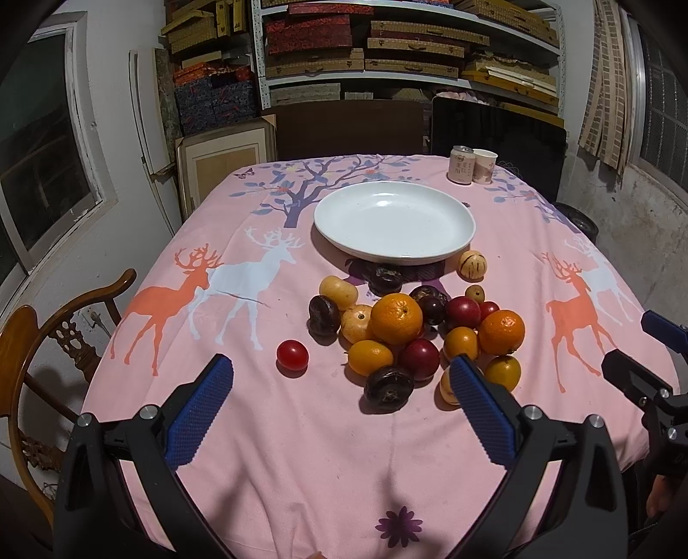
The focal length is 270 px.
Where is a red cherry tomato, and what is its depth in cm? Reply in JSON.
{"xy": [292, 354], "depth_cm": 23.5}
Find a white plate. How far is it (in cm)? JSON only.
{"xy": [390, 222], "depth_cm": 43.2}
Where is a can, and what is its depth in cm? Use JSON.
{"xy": [462, 158], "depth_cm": 53.7}
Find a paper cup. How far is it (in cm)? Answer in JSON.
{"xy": [486, 160], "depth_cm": 53.8}
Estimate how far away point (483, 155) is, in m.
0.548
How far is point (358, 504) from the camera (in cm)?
14.5
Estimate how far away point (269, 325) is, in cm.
28.6
